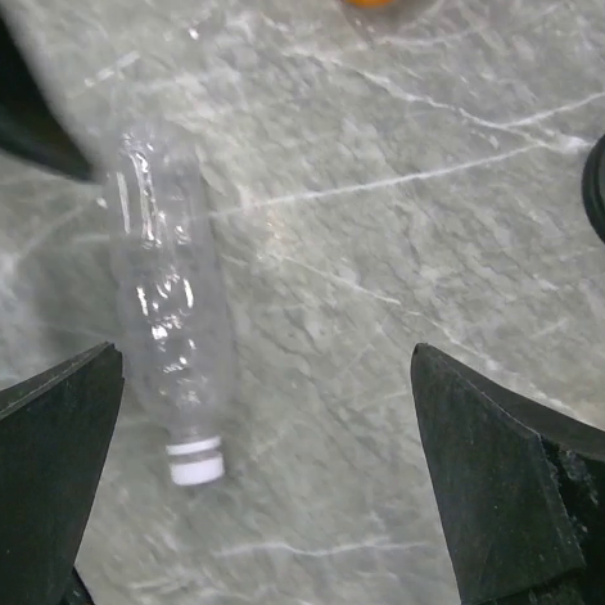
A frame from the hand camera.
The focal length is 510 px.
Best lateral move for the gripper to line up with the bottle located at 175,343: left.
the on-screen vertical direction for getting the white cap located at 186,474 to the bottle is up
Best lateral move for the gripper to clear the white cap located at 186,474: right.
